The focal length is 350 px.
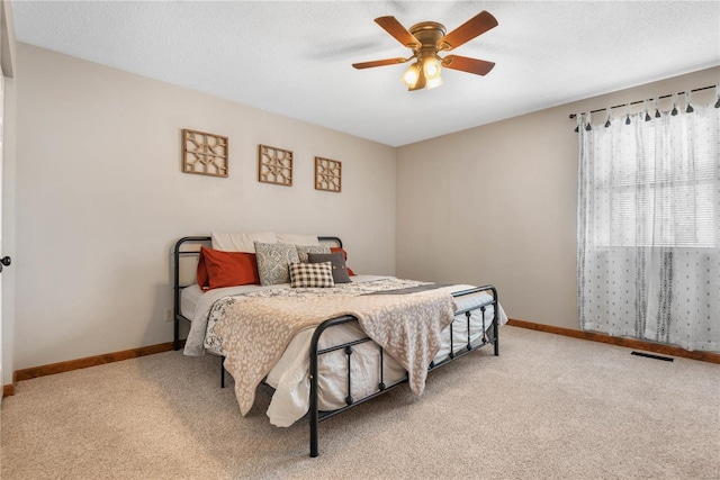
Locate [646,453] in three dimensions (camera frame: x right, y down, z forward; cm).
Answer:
(137, 103, 169)

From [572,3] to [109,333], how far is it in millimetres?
4125

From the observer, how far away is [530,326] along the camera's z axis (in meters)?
3.99

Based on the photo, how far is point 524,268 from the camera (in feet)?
13.3

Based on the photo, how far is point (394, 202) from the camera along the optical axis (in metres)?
5.44

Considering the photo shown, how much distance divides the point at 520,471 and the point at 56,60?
4.05 metres

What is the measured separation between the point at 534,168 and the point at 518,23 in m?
1.97

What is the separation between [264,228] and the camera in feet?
12.9

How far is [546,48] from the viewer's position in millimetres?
2641

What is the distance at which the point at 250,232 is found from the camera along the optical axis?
3.77 meters

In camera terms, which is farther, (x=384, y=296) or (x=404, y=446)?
(x=384, y=296)

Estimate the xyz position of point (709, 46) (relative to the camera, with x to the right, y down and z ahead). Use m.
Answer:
(2.61, -1.45, 2.64)

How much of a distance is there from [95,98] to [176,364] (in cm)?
227

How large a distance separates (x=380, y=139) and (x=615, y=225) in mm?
3031

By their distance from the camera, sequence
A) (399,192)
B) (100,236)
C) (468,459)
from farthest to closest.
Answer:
1. (399,192)
2. (100,236)
3. (468,459)

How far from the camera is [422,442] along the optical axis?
1772 millimetres

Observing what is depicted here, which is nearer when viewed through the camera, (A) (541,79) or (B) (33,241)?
(B) (33,241)

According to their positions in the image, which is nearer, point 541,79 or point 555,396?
point 555,396

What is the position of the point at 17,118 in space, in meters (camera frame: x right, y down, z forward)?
(-2.48, -0.88, 2.55)

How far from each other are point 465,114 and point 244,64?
242cm

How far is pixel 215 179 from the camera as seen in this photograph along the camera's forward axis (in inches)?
140

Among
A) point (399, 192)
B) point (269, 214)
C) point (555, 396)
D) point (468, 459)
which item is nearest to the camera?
point (468, 459)

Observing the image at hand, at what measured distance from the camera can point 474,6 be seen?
2.18 meters
